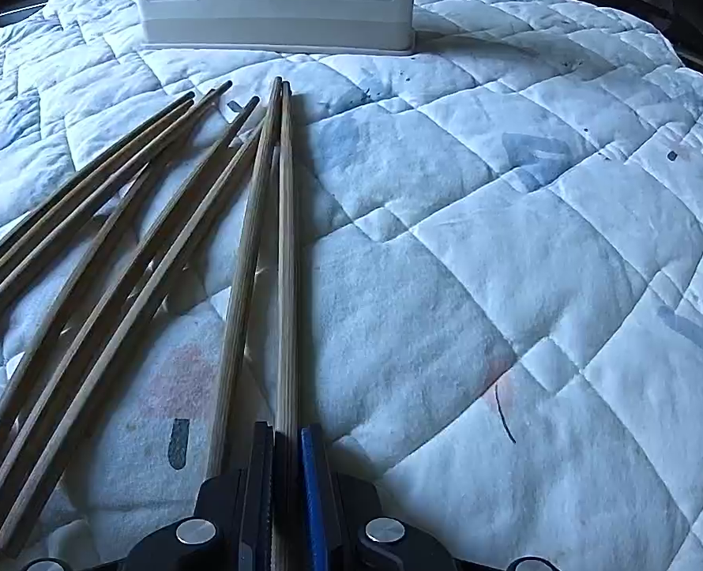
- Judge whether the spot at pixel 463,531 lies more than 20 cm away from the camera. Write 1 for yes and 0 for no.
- 0
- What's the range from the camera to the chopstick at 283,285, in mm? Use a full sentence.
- Along the camera's viewing axis, the chopstick at 283,285 is 151 mm out.
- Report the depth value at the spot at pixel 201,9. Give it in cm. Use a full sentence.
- The spot at pixel 201,9 lies at roughly 27.0 cm from the camera.
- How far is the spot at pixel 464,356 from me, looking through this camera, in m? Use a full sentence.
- From where the picture was taken, the spot at pixel 464,356 is about 0.144 m away.
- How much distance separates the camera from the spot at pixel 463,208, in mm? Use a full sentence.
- The depth of the spot at pixel 463,208 is 189 mm.
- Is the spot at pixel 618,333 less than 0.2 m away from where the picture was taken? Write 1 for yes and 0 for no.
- 1
